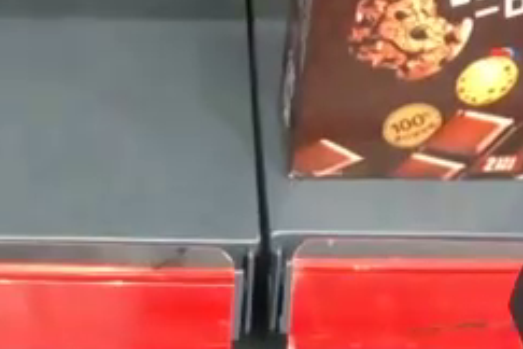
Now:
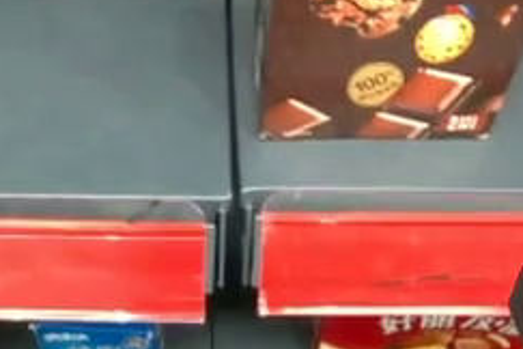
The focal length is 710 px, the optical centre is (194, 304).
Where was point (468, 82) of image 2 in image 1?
[508, 124]
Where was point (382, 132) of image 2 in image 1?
[416, 172]
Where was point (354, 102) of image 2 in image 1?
[389, 143]
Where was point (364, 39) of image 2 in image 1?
[403, 81]
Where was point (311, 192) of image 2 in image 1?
[343, 237]
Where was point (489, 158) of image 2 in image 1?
out of view
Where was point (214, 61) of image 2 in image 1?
[238, 93]
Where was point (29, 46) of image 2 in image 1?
[45, 75]
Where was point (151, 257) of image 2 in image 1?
[176, 303]
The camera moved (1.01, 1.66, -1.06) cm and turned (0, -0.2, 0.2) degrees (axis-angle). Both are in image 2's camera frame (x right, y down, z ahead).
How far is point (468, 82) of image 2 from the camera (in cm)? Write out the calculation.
In image 1: (508, 124)
Lens distortion: small
Without the rotation = (508, 124) rotated by (0, 0.2, -0.2) degrees = (510, 123)
Shift in x = 510 - 468 = 42 px
Pixels from centre = 510 - 194 = 316 px
Depth = (focal length * move right - pixels from centre * move ahead) / shift = (710 * 1.01 - 316 * (-1.06)) / 42 = (717.1 - (-334.96)) / 42 = 1052.06 / 42 = 25.0 cm
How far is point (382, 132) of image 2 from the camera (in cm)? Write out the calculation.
In image 1: (416, 172)
Lens distortion: small
Without the rotation = (416, 172) rotated by (0, 0.2, -0.2) degrees = (418, 171)
Shift in y = 171 - 132 = 39 px
Pixels from centre = 171 - 304 = -133 px
Depth = (focal length * move down - pixels from centre * move ahead) / shift = (710 * 1.66 - (-133) * (-1.06)) / 39 = (1178.6 - 140.98) / 39 = 1037.62 / 39 = 26.6 cm
